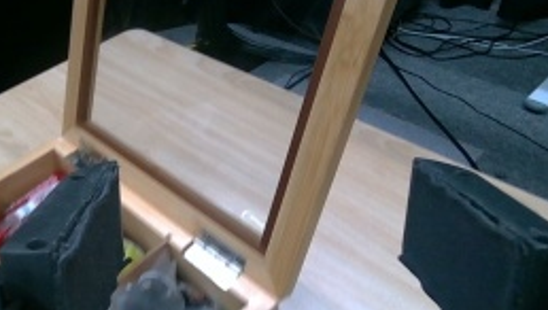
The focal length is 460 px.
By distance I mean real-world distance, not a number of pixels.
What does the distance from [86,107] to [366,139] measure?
0.265m

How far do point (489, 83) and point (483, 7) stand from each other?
563 millimetres

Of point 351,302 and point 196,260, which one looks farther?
point 351,302

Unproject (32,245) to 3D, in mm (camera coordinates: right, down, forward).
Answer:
(-37, 14, 66)

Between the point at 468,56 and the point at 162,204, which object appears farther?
the point at 468,56

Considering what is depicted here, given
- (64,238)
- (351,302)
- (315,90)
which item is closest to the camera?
(64,238)

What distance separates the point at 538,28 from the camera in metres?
1.926

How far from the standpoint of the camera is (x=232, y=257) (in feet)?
0.877

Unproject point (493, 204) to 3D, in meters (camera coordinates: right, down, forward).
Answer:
(0.037, 0.008, 0.083)

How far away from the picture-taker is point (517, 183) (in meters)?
1.316

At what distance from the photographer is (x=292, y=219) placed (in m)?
0.241

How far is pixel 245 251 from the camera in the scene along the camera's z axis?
26.3 cm

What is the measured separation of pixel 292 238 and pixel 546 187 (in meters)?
1.276

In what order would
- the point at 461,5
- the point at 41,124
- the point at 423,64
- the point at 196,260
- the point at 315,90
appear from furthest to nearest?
1. the point at 461,5
2. the point at 423,64
3. the point at 41,124
4. the point at 196,260
5. the point at 315,90

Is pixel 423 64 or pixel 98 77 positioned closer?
pixel 98 77

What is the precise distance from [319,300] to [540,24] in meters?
1.997

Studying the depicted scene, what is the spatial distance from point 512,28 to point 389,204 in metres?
1.821

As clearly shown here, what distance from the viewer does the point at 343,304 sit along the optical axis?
1.091 ft

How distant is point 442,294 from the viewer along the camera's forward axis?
0.296ft

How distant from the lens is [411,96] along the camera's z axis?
1.614 m

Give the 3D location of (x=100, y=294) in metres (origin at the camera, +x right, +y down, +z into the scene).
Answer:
(-0.031, 0.025, 0.080)

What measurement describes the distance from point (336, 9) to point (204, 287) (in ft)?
0.563

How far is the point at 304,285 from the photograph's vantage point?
343 mm
